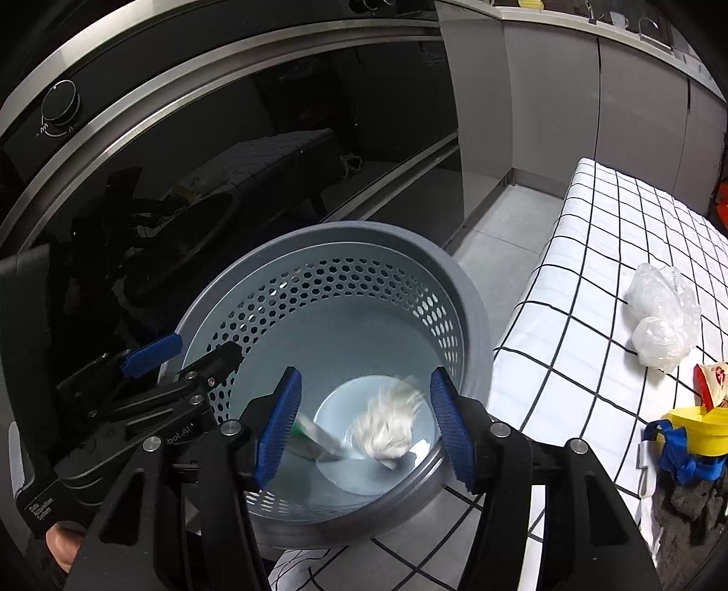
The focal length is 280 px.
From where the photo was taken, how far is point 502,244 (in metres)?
0.826

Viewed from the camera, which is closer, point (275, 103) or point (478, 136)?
point (275, 103)

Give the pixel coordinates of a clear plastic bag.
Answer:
[660, 318]

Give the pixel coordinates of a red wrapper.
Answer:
[712, 384]

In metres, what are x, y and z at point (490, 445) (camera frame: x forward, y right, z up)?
(0.069, 0.037, -0.040)

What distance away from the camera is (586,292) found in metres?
0.170

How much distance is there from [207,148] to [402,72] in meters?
0.366

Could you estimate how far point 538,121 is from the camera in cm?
71.8

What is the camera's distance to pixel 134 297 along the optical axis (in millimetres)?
241

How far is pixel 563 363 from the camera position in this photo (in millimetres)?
146

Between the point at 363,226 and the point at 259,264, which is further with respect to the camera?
the point at 259,264

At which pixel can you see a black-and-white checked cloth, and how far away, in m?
(592, 255), 0.189 m

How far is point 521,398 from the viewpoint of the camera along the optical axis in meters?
0.142

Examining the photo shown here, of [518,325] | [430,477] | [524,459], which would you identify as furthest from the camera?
[518,325]

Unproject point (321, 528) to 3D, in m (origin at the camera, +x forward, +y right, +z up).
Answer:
(0.102, -0.021, -0.104)

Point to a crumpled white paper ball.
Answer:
[387, 428]

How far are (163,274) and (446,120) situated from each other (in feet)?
2.053

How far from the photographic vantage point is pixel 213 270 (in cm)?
31.3

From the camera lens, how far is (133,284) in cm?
23.6

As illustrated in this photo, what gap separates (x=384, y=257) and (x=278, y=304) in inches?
5.37

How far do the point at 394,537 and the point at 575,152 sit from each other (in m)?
1.203
